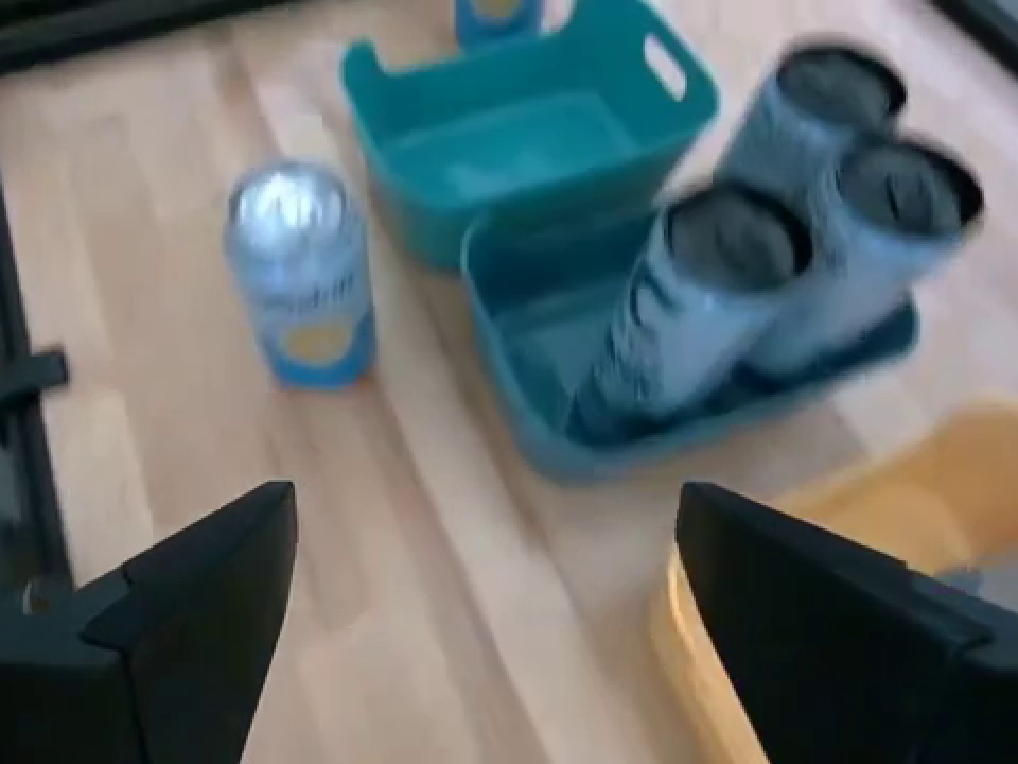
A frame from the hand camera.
Query: For a 1 in opening, is the silver-and-blue soda can narrow enough?
Result: no
Query: How far off is the silver-and-blue soda can from whoever took this picture?
Result: 12 in
